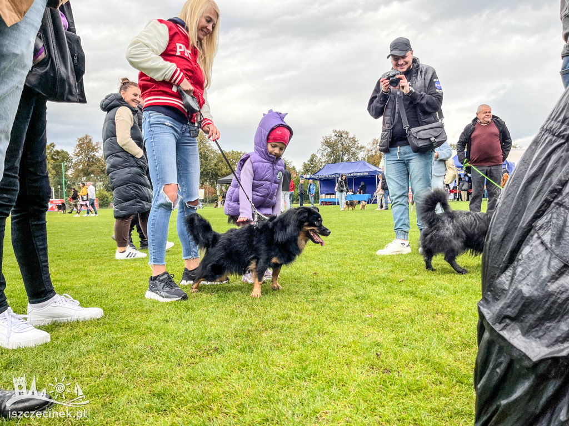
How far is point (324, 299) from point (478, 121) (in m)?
5.97

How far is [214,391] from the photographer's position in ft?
5.37

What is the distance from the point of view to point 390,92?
5.29 metres

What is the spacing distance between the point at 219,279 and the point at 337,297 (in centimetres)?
133

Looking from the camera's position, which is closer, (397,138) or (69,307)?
(69,307)

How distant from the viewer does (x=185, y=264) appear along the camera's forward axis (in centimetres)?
386

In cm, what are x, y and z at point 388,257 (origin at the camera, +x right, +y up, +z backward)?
(146, -62, -510)

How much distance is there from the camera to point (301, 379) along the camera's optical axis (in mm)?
1724

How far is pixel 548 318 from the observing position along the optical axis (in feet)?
2.82

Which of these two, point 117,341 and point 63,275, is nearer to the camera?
point 117,341

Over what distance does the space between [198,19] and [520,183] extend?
310cm

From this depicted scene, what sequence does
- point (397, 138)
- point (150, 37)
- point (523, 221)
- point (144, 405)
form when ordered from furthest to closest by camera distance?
point (397, 138), point (150, 37), point (144, 405), point (523, 221)

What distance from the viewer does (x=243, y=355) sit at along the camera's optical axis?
6.56 ft

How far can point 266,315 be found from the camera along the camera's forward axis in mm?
2705

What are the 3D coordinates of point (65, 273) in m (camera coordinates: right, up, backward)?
(-2.84, -0.78, -4.69)

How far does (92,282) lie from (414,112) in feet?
15.5

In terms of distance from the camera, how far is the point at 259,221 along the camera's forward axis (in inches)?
148

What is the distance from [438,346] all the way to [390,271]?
2.16 m

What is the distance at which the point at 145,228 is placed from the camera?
675 cm

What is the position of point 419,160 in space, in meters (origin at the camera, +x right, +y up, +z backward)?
(1.91, 0.75, -5.11)

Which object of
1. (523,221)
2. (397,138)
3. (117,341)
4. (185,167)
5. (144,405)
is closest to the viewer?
(523,221)

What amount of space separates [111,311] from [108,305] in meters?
0.20

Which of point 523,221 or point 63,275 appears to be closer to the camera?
point 523,221
